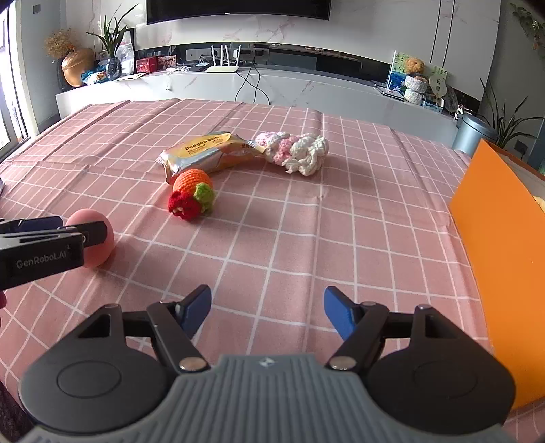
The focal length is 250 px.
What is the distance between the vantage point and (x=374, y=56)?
122.4 centimetres

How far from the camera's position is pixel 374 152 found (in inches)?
15.74

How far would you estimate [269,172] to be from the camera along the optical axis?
0.324 meters

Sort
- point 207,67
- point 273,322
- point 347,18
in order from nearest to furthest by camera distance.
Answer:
point 273,322
point 347,18
point 207,67

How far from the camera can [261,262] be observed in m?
0.222

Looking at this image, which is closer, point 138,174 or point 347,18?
point 138,174

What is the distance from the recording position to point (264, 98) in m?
1.352

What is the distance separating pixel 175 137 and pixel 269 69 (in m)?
1.273

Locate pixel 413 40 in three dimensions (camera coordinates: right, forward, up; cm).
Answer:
(89.1, 106.4, 117.5)

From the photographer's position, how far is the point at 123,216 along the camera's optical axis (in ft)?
0.824

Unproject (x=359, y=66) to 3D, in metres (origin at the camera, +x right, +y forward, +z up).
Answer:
(0.569, 1.308, 1.036)

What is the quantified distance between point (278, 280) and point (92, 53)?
2.416 meters

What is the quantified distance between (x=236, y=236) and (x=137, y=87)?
1733mm

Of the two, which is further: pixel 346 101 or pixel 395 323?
pixel 346 101

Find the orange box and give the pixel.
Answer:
(497, 259)

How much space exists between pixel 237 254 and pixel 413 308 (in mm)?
166

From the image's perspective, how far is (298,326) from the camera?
0.181 metres

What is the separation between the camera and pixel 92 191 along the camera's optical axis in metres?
0.282
